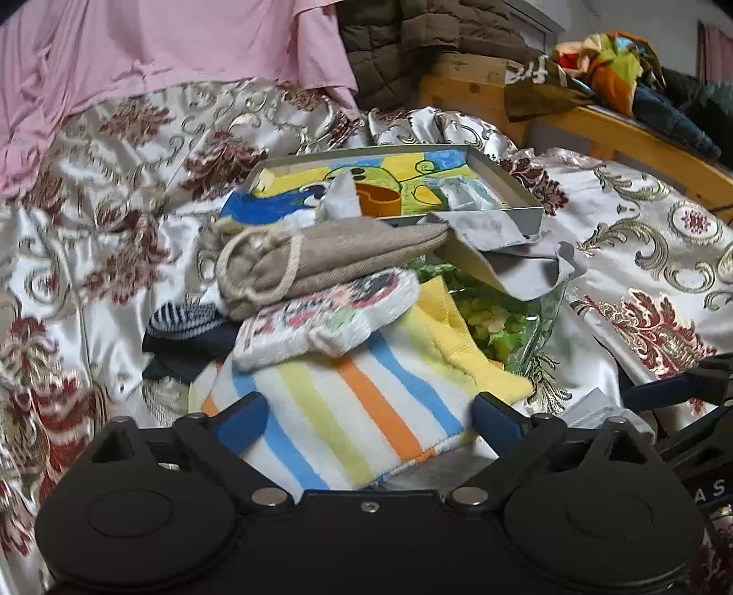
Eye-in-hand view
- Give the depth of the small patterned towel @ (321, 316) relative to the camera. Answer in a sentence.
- The distance from the camera to the small patterned towel @ (321, 316) is 158mm.
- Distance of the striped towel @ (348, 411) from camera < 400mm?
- Yes.
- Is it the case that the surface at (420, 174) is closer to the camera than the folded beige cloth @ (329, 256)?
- No.
